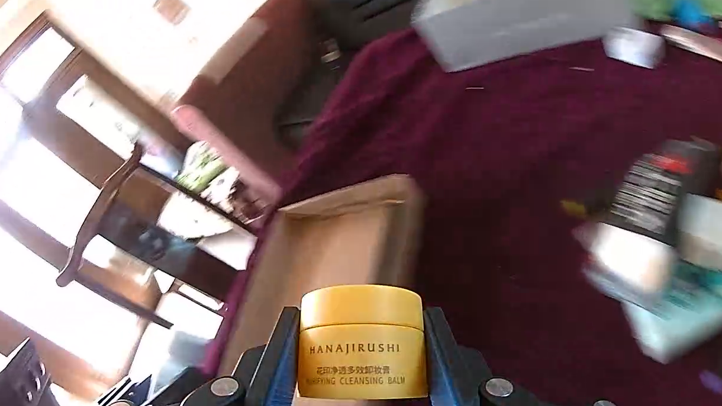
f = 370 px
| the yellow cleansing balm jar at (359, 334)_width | 0.033 m. |
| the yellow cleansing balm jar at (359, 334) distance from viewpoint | 0.089 m. |
